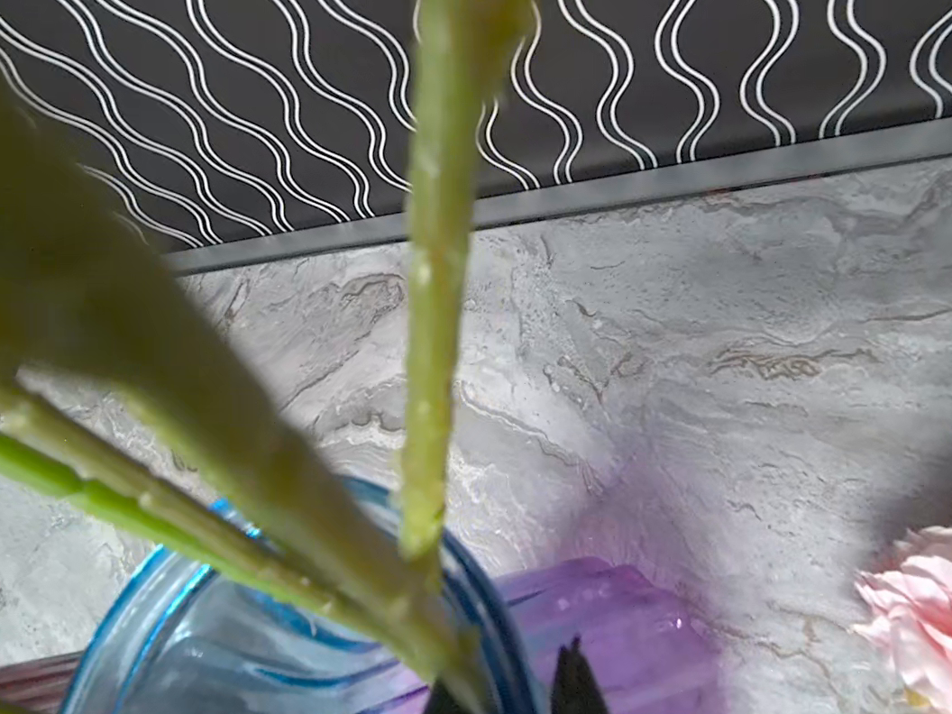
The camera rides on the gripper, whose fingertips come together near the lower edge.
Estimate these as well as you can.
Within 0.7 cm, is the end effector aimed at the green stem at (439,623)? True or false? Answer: False
